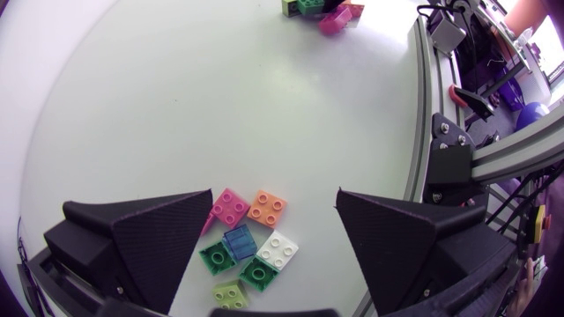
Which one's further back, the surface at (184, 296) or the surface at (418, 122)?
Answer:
That's the surface at (418, 122).
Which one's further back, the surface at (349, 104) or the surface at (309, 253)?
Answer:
That's the surface at (349, 104).
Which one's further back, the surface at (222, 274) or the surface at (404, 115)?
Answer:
That's the surface at (404, 115).
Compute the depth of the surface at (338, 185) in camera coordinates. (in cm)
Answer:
It's 21.6 centimetres away.
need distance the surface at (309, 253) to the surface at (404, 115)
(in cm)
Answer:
22.2 centimetres or so.
